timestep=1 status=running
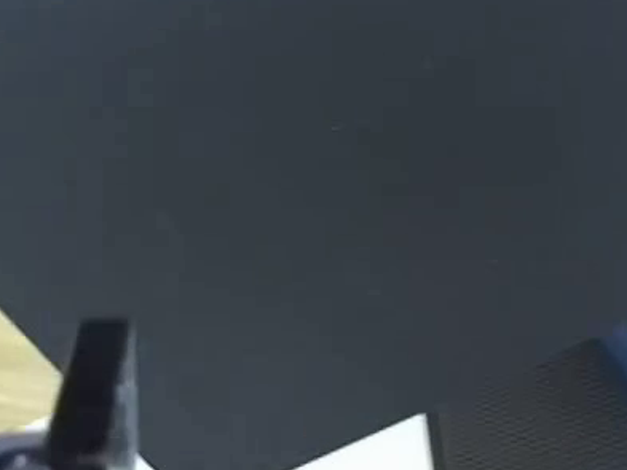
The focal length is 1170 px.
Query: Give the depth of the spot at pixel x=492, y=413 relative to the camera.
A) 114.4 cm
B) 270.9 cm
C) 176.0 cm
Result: A
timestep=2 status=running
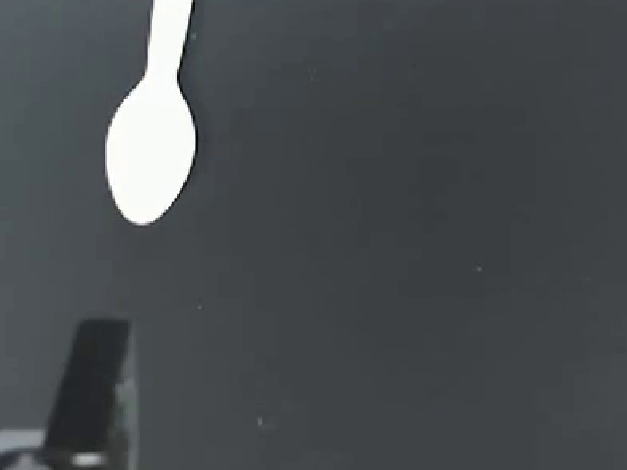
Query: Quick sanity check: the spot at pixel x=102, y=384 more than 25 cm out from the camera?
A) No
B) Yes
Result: A
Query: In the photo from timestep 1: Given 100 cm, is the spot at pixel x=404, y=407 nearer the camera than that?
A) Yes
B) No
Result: A
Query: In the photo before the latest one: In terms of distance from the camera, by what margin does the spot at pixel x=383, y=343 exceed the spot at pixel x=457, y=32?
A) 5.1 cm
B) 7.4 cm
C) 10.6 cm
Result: C
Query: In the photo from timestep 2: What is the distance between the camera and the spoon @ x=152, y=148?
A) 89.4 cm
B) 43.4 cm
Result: B
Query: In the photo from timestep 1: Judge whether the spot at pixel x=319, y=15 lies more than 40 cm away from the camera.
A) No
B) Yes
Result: B
